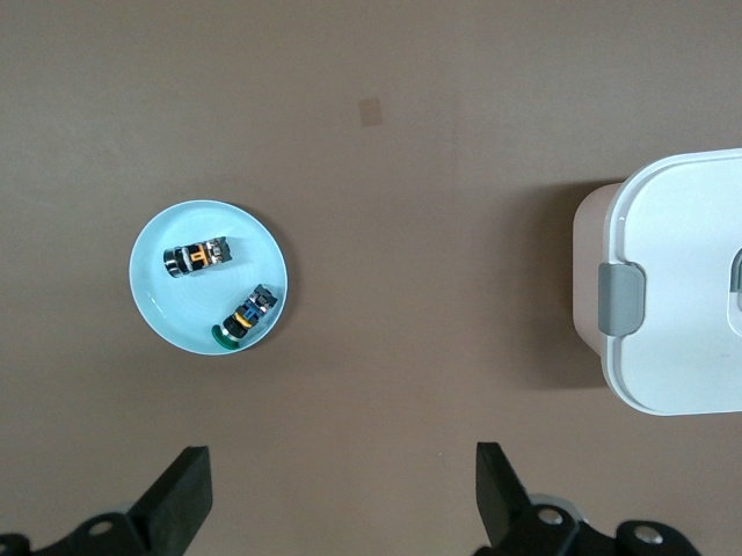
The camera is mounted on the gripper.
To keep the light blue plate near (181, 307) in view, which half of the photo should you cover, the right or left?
right
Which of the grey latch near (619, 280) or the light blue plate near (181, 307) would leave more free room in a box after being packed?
the grey latch
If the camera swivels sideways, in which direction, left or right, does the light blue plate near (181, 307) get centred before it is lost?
left
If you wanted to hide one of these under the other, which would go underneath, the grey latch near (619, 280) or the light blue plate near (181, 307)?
the grey latch
